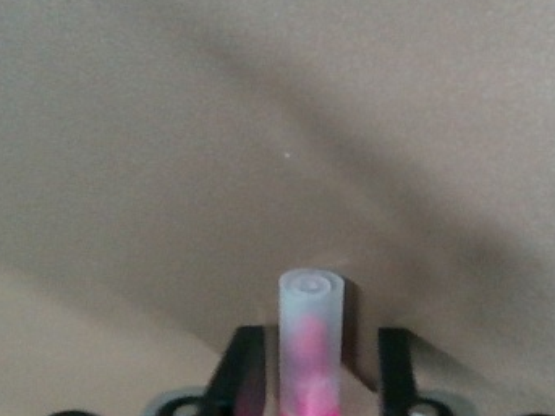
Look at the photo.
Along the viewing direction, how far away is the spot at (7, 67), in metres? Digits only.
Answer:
0.165
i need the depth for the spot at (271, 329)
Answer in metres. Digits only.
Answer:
0.167
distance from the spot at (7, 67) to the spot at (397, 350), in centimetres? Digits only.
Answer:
11.9
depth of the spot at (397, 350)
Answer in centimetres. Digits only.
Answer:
14.8
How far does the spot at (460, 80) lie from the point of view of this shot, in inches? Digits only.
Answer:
5.0
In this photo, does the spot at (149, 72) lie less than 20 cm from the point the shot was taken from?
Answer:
Yes
